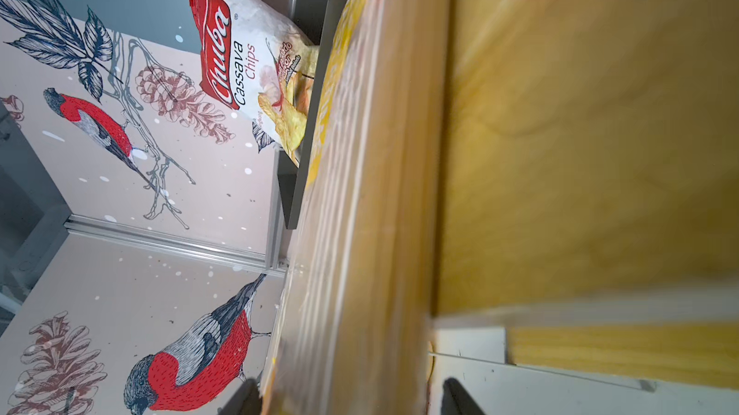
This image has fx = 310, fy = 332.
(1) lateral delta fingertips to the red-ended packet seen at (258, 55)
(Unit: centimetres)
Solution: left by 10.3 cm
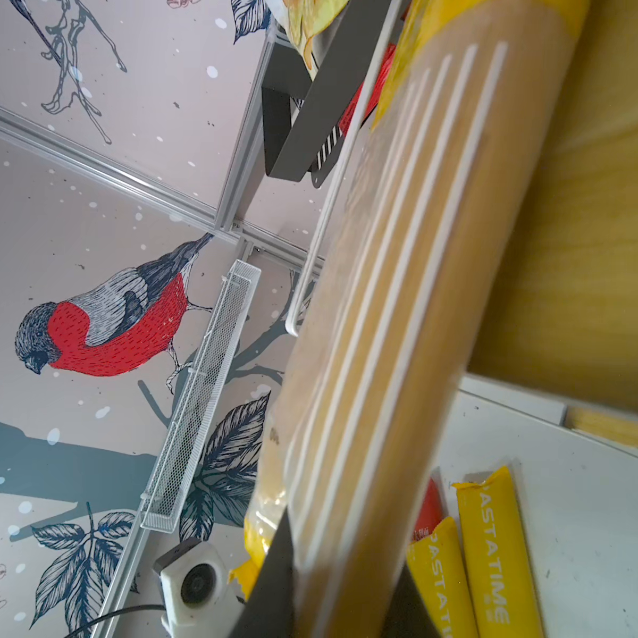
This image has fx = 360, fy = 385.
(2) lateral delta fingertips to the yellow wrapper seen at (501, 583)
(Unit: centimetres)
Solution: right by 17.6 cm
